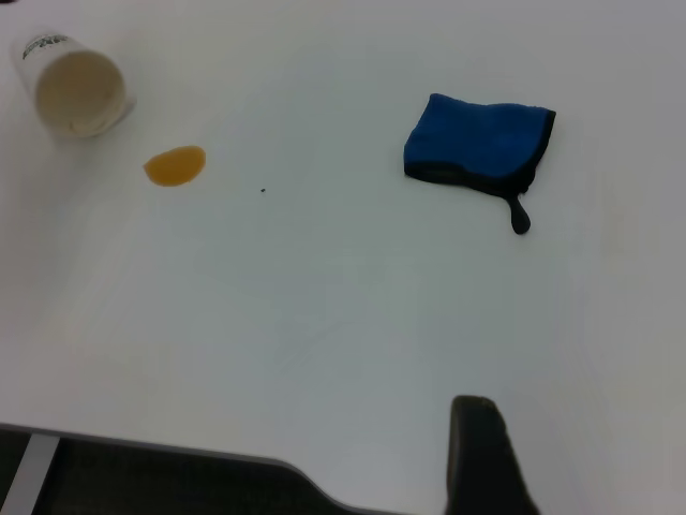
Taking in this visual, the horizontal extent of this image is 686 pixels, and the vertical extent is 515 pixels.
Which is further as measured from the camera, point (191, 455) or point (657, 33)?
point (657, 33)

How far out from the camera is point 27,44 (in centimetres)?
59.9

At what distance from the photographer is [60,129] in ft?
2.074

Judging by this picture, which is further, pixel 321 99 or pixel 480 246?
pixel 321 99

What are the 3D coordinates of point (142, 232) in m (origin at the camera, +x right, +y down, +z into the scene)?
(-0.175, -0.028, 0.589)

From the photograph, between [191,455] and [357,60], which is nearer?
[191,455]

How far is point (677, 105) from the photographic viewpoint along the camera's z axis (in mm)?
617

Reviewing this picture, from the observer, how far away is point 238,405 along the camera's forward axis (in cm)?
49.5

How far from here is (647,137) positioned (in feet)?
1.968

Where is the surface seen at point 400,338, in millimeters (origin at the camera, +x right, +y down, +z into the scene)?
(50, 60, 514)

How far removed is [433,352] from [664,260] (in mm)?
204

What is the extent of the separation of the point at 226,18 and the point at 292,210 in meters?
0.285

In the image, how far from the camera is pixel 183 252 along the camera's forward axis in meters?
0.574

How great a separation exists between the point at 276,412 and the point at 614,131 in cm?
40.0

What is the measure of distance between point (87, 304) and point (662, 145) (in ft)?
1.723

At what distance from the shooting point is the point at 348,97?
658 mm

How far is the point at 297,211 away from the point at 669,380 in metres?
0.326

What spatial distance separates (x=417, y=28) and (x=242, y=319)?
1.247ft

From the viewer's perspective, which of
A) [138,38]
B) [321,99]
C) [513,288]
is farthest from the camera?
[138,38]

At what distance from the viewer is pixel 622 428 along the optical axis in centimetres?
46.4

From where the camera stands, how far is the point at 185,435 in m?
0.487

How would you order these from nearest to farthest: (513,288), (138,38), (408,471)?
(408,471) < (513,288) < (138,38)

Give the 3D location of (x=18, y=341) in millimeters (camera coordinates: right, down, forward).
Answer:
(-261, 65, 540)
